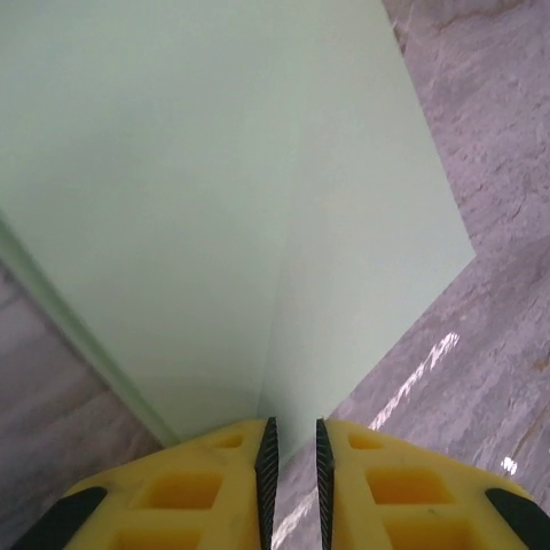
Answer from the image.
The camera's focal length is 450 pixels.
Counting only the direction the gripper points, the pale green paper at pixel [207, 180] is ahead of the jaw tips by 1.3 cm.
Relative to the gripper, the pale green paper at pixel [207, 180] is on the left.
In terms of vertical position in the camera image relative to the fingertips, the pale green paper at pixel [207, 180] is further up.
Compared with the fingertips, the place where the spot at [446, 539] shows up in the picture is lower.
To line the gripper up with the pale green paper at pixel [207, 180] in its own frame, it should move 1.6 cm left and 5.2 cm up.
